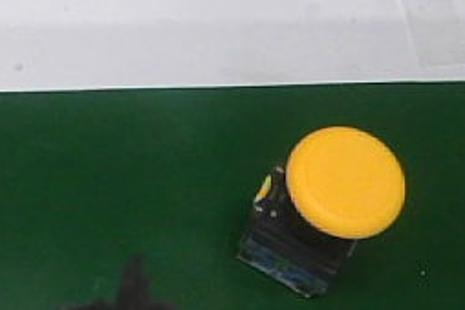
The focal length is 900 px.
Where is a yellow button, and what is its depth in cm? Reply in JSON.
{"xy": [346, 180], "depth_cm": 29.8}
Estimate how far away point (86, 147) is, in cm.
36.8
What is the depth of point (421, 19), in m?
0.49
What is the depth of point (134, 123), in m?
0.37
